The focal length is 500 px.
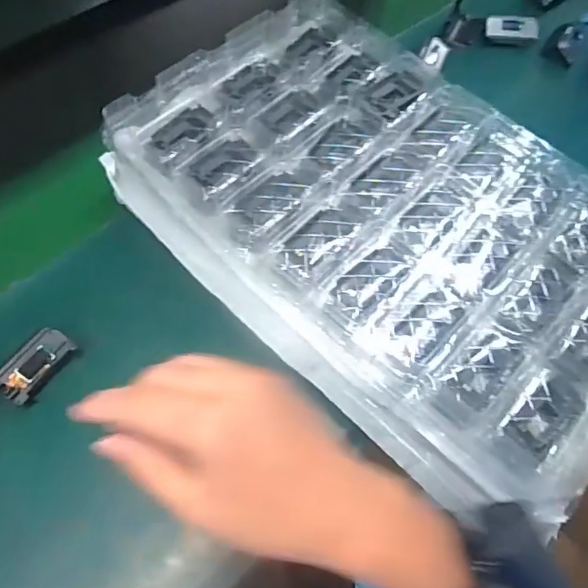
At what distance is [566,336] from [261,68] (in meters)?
0.405

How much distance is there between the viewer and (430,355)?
0.409m

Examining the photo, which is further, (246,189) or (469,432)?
(246,189)

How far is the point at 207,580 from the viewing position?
14.85 inches

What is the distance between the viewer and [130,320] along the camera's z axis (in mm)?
512

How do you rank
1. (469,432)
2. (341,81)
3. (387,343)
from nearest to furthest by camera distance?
(469,432), (387,343), (341,81)

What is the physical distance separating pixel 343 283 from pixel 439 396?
0.404ft

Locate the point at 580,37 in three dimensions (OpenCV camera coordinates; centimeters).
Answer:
(40.7, -36.0, 75.3)

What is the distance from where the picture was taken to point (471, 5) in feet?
2.586

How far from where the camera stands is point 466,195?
1.614ft

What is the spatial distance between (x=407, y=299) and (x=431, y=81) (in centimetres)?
25.6

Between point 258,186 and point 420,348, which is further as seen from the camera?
point 258,186

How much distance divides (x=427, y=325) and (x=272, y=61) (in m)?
0.336

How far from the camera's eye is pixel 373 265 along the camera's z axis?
44.2cm

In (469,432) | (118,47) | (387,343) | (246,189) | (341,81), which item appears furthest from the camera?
(118,47)

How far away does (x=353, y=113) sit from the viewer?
1.747 ft

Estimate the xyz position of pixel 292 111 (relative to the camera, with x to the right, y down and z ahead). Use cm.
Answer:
(-0.2, -18.3, 53.0)

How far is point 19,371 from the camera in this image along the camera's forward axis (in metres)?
0.434

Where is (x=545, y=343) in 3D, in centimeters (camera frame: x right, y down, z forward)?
(20.7, 4.2, 41.1)

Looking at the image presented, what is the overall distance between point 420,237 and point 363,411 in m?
0.166

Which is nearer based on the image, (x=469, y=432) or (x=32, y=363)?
(x=469, y=432)

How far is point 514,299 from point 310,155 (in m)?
0.233

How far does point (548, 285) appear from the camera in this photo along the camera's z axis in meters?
0.446
